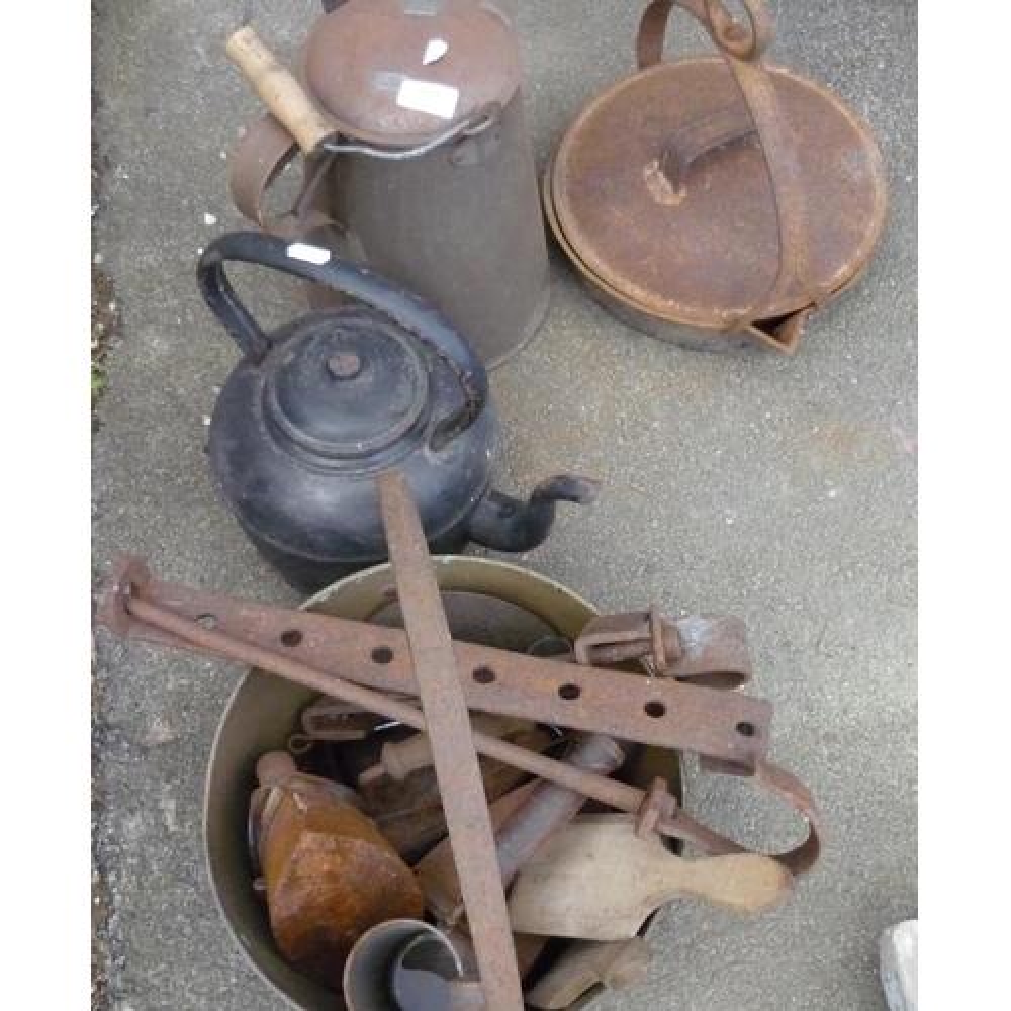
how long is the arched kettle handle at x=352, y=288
Approximately 0.21 metres.
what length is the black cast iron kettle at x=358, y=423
close to 0.32 metres
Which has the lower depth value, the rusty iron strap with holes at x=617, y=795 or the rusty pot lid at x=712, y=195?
The nearer one is the rusty iron strap with holes.
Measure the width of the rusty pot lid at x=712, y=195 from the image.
I'd estimate 0.30 metres.
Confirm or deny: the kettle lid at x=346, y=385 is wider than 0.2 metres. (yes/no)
No.
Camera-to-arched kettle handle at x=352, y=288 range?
Maybe 1.25 metres.
